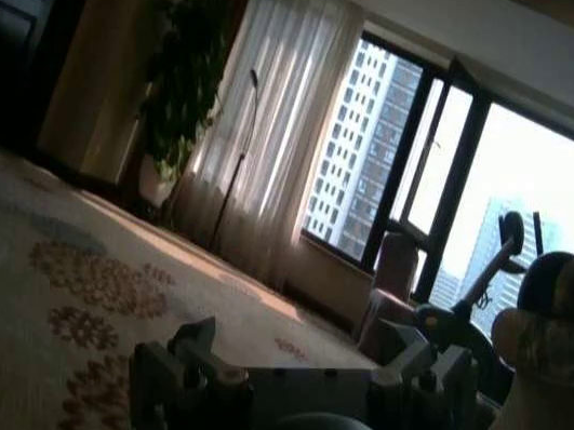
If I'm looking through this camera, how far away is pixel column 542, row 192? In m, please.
3.55
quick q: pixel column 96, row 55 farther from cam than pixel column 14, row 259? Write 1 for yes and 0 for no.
1
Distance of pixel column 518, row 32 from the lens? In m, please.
2.76
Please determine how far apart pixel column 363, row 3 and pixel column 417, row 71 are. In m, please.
0.82
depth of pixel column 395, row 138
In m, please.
3.73
